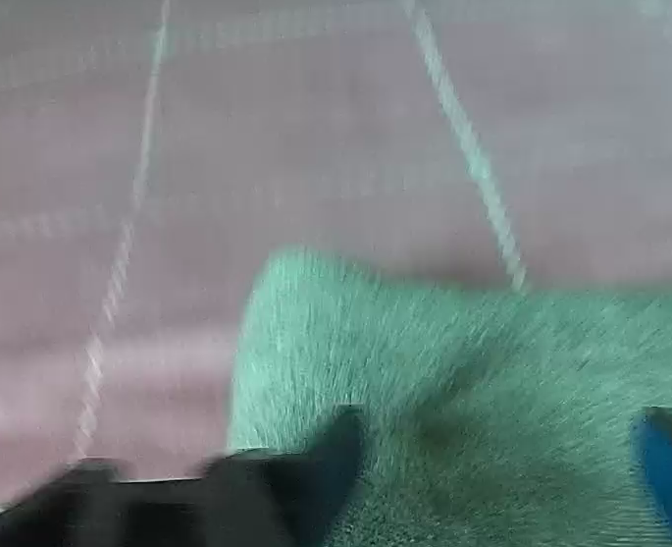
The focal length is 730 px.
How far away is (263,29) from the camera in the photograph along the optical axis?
0.44 metres

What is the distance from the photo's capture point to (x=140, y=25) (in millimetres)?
468

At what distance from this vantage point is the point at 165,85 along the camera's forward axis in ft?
1.30

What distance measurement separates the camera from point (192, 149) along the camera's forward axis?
0.34 m

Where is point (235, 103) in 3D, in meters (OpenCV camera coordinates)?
(-0.053, -0.085, 0.371)

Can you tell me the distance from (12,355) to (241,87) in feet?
0.64

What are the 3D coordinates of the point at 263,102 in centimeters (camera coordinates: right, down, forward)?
(-3.9, -8.5, 37.0)

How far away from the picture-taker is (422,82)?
0.37m

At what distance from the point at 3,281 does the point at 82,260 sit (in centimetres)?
3.6

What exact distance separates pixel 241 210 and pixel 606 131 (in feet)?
0.56

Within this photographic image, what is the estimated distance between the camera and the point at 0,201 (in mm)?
324

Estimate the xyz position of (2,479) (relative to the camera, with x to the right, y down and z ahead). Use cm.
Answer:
(-10.6, 6.3, 20.8)

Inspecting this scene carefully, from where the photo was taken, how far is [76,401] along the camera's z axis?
0.755 ft

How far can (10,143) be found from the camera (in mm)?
365

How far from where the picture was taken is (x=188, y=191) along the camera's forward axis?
1.029 feet
